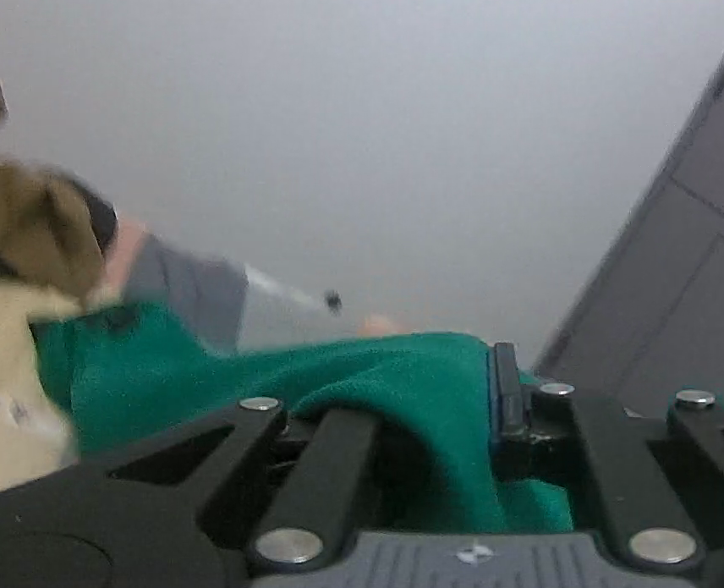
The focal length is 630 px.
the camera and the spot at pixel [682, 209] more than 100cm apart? Yes.
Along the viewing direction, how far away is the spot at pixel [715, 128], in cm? It's roughly 168.7cm from the lens.
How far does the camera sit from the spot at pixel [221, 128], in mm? About 1695mm.
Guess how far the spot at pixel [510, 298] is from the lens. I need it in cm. Roughly 207.6cm from the viewpoint.
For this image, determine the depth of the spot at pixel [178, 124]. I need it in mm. It's about 1676mm away.
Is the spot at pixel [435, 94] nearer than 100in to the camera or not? Yes.
